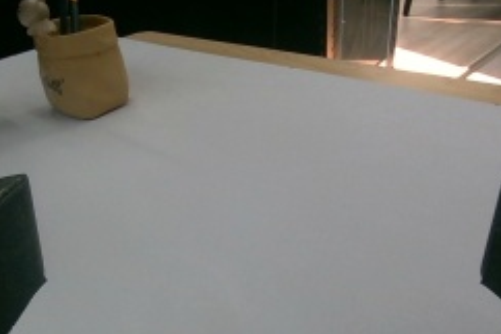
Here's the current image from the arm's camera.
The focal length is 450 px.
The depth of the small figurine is 39 cm.
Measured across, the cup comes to 8 cm.
